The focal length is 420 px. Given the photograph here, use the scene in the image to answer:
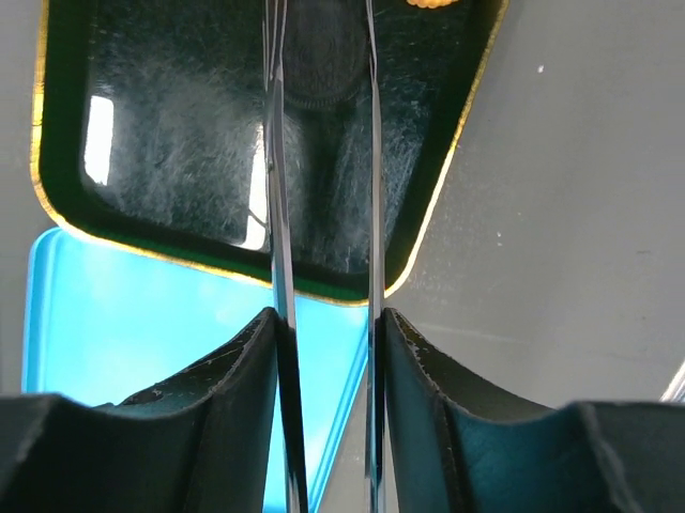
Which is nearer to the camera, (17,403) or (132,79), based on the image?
(17,403)

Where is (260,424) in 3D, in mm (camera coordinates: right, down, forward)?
(-19, 39, 98)

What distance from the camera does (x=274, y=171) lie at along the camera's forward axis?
0.210 m

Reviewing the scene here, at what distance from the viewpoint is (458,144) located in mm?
212

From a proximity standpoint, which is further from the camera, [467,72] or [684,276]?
[684,276]

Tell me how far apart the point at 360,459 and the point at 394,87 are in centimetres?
22.7

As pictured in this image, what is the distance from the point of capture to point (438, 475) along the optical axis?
64 mm

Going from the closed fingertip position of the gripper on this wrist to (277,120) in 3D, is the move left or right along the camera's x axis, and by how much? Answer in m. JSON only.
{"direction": "left", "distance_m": 0.028}

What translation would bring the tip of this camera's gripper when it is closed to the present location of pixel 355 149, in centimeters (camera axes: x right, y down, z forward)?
(1.0, -7.5, 5.9)

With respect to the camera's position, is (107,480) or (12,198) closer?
(107,480)

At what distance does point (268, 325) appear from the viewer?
122 mm

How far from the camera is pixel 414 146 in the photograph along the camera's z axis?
208 mm

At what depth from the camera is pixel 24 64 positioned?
0.194 meters

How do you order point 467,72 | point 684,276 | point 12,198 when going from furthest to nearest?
point 684,276 → point 12,198 → point 467,72

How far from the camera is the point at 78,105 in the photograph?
0.194m

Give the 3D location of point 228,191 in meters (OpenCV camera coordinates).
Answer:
(-0.058, -0.035, 0.213)

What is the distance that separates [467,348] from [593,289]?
0.261 ft

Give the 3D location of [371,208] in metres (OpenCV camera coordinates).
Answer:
(0.015, -0.026, 0.215)

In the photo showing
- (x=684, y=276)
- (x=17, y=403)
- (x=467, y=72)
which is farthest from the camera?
(x=684, y=276)

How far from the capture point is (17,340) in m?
0.240

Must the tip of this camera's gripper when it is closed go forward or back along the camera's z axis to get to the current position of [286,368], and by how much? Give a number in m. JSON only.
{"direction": "back", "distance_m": 0.018}

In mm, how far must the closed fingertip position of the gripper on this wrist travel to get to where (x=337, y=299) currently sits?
63

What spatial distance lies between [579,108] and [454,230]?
0.281ft

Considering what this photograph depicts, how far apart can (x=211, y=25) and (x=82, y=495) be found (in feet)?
0.663

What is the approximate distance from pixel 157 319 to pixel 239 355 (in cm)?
16.2

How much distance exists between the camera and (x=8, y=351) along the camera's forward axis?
243 mm
